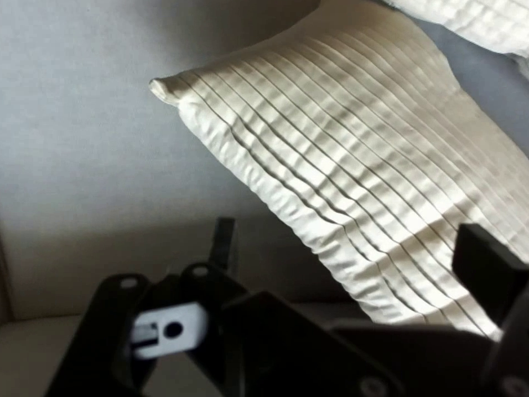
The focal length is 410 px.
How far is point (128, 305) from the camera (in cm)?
9.9
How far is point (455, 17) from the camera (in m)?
0.381
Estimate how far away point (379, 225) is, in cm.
30.8
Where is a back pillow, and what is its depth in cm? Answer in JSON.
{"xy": [337, 142], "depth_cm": 31.4}
